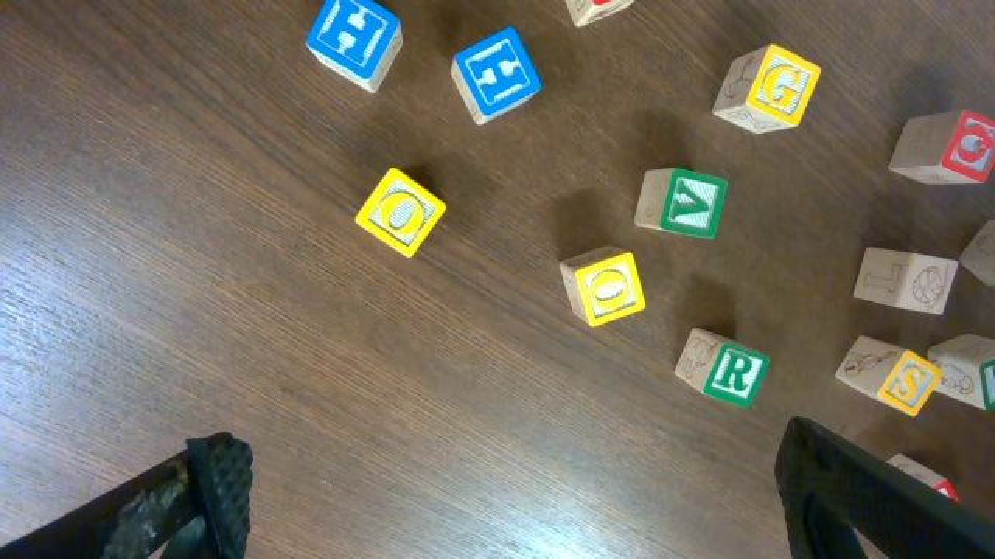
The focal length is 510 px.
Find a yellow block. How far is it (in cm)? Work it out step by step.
Pixel: (401, 210)
Edges: (372, 193), (428, 232)
Size in the image = √((428 − 372)² + (232 − 193)²) = 68 px
Real size ≈ 3.0 cm
Depth = focal length × real size / size in the image = 510 × 3.0 / 68 = 22.5 cm
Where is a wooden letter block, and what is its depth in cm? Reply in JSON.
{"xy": [599, 272], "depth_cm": 24.5}
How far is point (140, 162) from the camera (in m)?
0.238
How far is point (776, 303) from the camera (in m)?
0.294
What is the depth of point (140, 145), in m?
0.237
